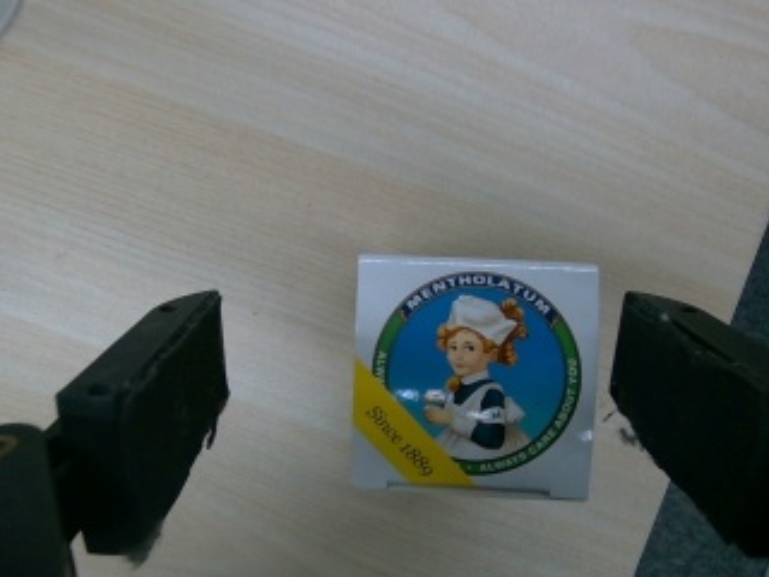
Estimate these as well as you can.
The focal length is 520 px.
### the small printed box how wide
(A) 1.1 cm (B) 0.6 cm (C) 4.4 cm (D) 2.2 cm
C

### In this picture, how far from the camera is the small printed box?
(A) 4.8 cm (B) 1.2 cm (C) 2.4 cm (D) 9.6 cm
D

